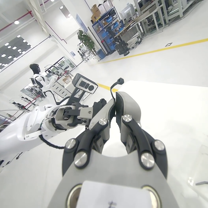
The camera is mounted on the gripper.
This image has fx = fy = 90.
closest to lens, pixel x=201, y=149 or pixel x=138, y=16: Pixel x=201, y=149
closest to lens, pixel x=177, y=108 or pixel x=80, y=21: Pixel x=177, y=108
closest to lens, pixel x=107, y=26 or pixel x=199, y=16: Pixel x=199, y=16
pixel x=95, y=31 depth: 4.10 meters
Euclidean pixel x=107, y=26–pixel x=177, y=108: 4.85 meters
